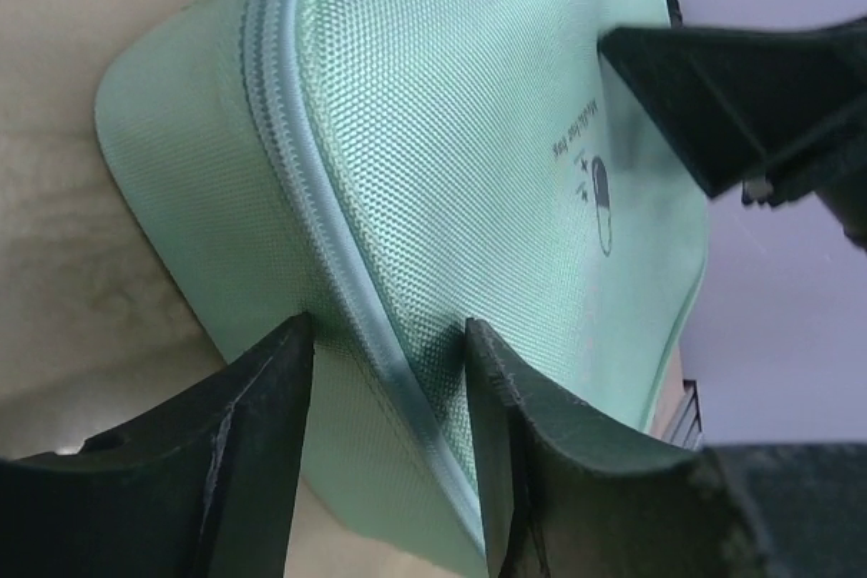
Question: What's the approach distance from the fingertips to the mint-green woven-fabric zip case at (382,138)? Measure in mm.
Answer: Approximately 15 mm.

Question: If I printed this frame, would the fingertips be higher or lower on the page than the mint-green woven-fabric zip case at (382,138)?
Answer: Lower.

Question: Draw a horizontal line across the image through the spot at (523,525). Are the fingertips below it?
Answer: No.

